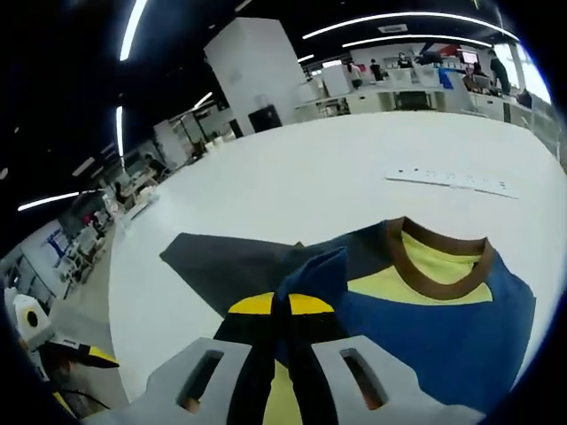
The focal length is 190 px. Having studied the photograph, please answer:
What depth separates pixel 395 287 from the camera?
0.148 meters

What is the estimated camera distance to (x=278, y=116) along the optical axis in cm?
252.2

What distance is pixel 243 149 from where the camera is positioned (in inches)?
36.69

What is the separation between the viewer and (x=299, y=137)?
2.324ft

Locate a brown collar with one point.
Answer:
(440, 273)

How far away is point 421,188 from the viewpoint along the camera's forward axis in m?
0.242

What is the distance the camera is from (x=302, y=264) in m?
0.212

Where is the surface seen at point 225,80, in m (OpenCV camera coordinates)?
(-0.952, -2.267, 2.532)

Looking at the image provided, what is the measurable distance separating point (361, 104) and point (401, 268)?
2.165 metres

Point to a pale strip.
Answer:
(452, 180)

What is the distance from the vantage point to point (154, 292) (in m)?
0.274

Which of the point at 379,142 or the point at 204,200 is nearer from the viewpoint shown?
the point at 379,142

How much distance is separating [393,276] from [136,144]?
6.165 meters

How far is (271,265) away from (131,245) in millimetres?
618

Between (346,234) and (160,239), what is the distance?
48.3cm

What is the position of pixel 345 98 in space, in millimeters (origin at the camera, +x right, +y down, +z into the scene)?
(754, -1318, 1795)

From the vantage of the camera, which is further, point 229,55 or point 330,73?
point 229,55

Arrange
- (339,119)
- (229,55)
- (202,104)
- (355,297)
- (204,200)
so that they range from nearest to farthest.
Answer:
1. (355,297)
2. (204,200)
3. (339,119)
4. (229,55)
5. (202,104)

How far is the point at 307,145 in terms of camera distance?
0.585m
